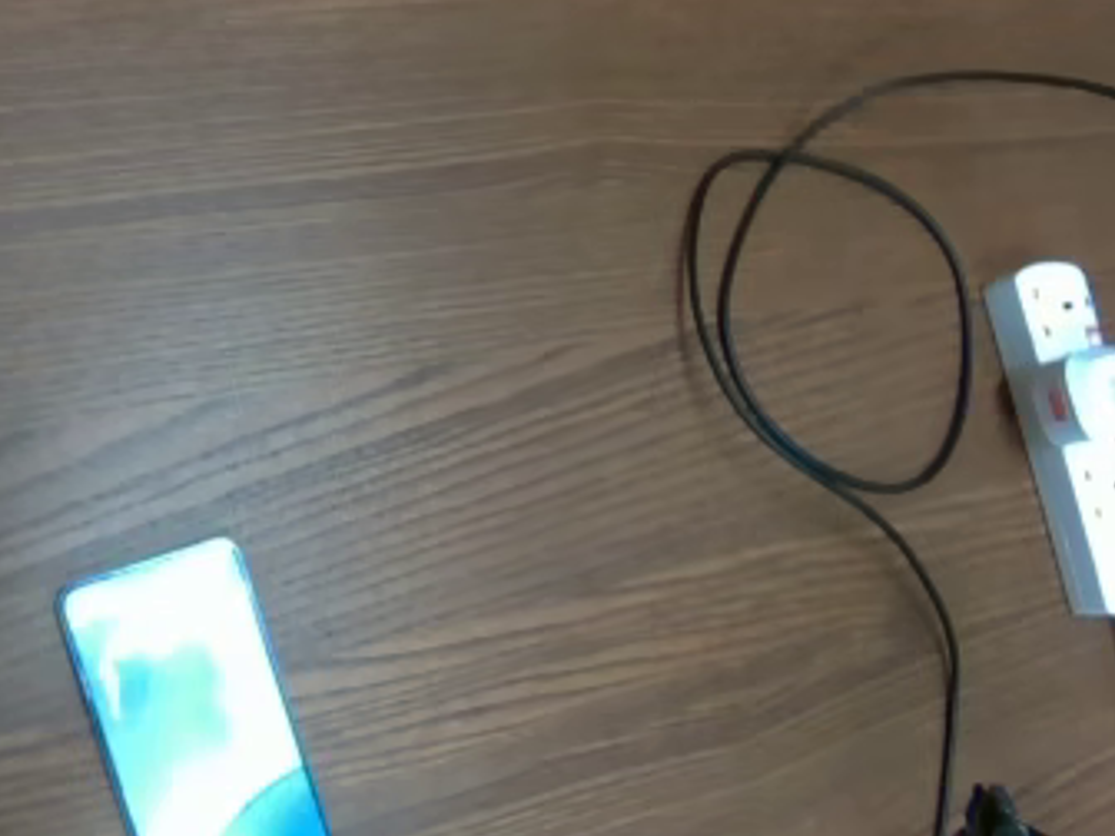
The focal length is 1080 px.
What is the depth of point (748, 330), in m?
0.578
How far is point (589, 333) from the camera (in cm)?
54.2
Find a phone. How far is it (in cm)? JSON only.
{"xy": [160, 618], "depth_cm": 44.1}
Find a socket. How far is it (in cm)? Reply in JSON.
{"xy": [1046, 326], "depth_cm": 62.0}
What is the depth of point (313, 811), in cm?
45.1
